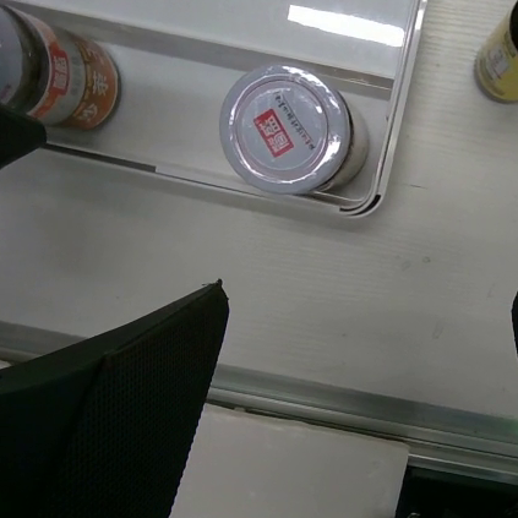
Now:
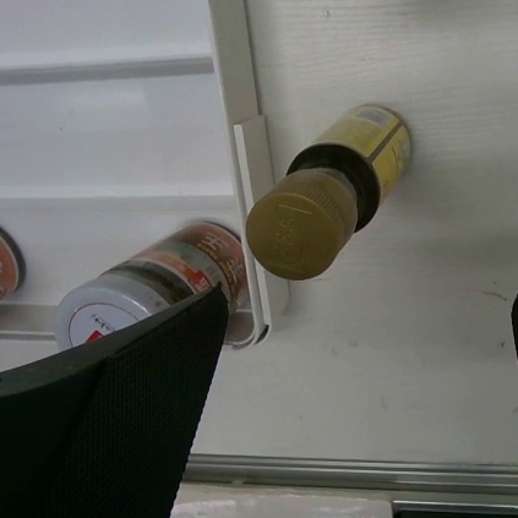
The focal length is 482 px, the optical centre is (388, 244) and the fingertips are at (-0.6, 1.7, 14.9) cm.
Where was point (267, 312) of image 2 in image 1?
[384, 183]
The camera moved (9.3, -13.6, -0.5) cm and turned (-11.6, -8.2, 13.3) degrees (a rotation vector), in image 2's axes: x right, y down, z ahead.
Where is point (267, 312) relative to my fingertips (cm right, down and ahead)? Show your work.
In image 1: (384, 183)
Lens distortion: small
Corrected for the turn = (384, 183) rotated by (11.6, 8.2, -13.3) degrees = (428, 74)
Parallax in y = 74 - 312 = -238 px
Pixels from centre = 74 - 244 = -170 px
Depth = (focal length * move down - pixels from centre * move ahead) / parallax = (482 * (-13.6) - (-170) * (-0.5)) / (-238) = (-6555.2 - 85) / (-238) = -6640.2 / (-238) = 27.9 cm
Right of the camera = (x - centre x) * depth / focal length = (267 - 388) * 27.9 / 482 = -7.0 cm
Down from the camera = (y - centre y) * depth / focal length = (312 - 244) * 27.9 / 482 = 3.9 cm
From the fingertips = (right, down, depth) - fingertips = (-7.0, 3.9, 27.9) - (-0.6, 1.7, 14.9) = (-6.4, 2.2, 13.0) cm
If I closed now, would that point be between the fingertips? no
